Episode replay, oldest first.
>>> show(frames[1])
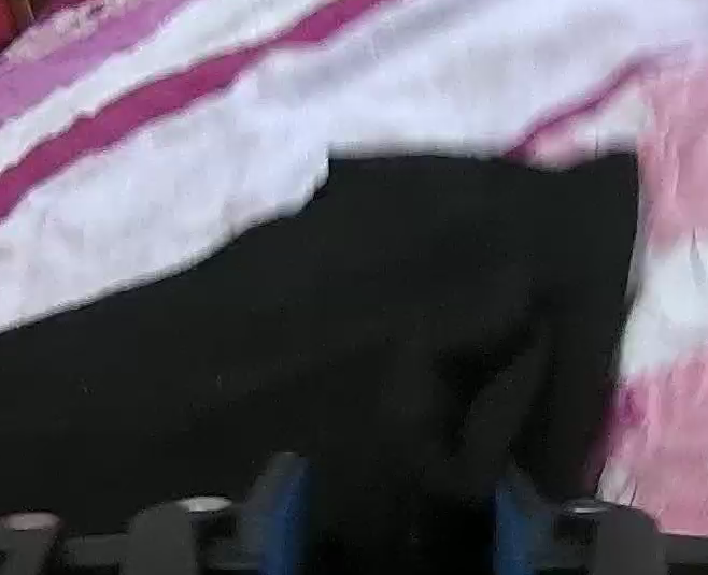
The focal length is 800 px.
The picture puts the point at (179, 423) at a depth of 0.239 m.
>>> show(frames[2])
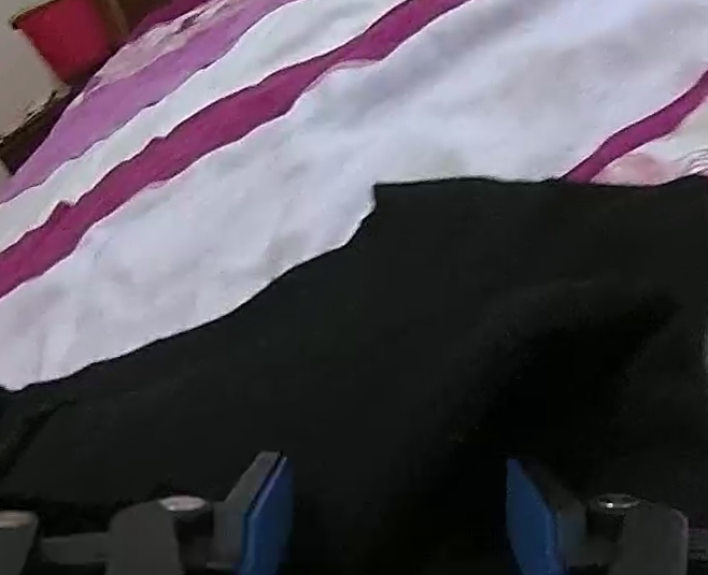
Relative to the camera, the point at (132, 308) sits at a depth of 0.397 m.
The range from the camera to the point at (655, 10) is 0.300 m.
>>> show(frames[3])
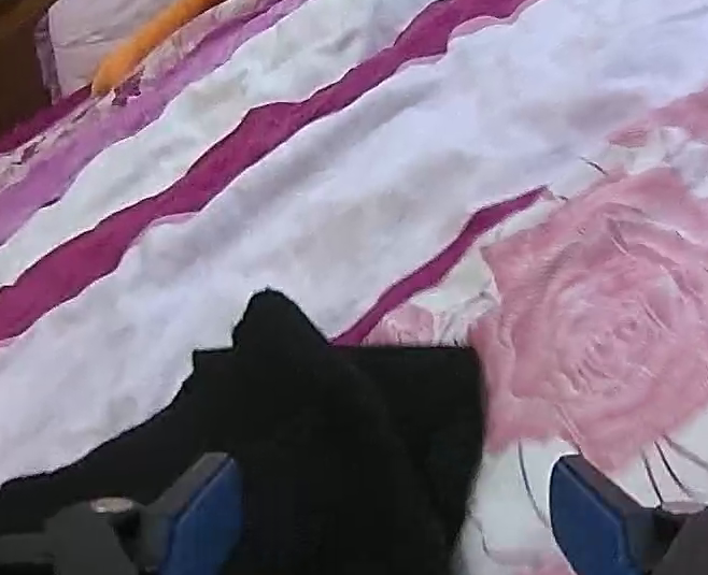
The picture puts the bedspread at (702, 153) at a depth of 0.265 m.
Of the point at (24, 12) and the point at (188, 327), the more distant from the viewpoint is the point at (24, 12).
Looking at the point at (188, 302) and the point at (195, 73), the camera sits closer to the point at (188, 302).
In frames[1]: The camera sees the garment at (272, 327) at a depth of 0.288 m.
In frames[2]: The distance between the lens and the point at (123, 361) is 0.354 m.
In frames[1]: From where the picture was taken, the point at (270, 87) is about 0.459 m away.
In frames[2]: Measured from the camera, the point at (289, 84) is 0.568 m away.
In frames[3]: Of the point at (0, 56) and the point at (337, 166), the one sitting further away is the point at (0, 56).
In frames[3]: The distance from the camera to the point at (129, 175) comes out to 0.738 m.
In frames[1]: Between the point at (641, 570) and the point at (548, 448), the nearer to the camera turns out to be the point at (641, 570).
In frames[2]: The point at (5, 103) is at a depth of 2.445 m.
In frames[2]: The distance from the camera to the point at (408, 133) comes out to 0.362 m.
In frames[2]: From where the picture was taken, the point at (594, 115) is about 0.285 m away.
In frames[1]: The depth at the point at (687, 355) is 0.195 m.
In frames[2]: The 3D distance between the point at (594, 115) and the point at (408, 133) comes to 0.101 m.
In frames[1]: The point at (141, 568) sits 0.080 m from the camera.
